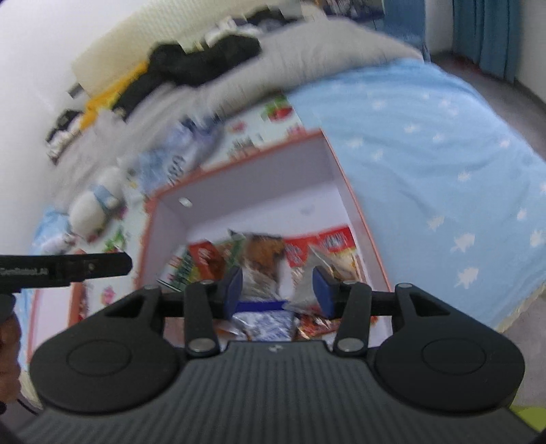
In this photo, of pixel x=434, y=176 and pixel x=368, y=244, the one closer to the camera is pixel x=368, y=244.
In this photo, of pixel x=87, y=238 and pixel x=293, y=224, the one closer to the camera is pixel x=293, y=224.
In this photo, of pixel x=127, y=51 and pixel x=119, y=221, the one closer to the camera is pixel x=119, y=221.
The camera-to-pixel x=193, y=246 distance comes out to 37 centimetres.
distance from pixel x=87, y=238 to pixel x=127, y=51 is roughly 156 centimetres
